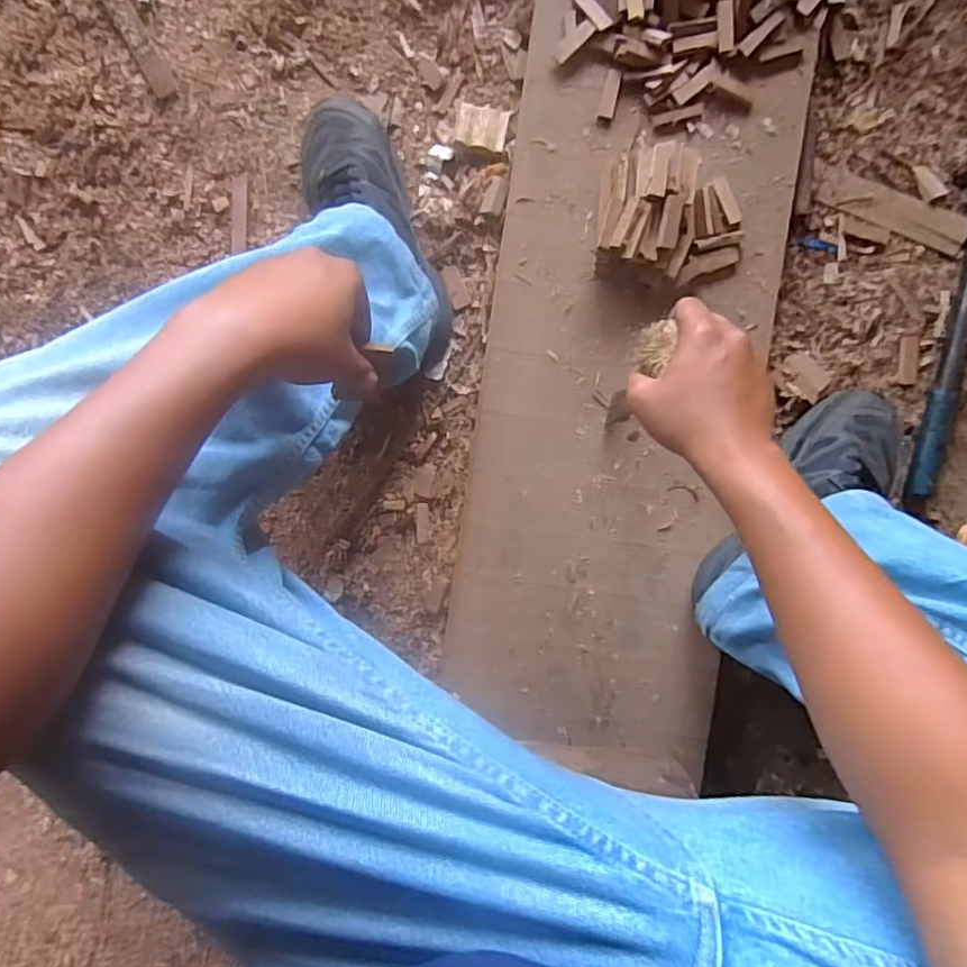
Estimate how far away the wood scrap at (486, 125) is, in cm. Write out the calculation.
Endpoints: (454, 122), (508, 133)
True size ≈ 5.9 cm
Size in the image = sqrt((508 - 454)^2 + (133 - 122)^2) = 55 px
Focal length ≈ 650 px
Distance = focal length * true size / size in the image = 650 * 5.9 / 55 = 69.7 cm
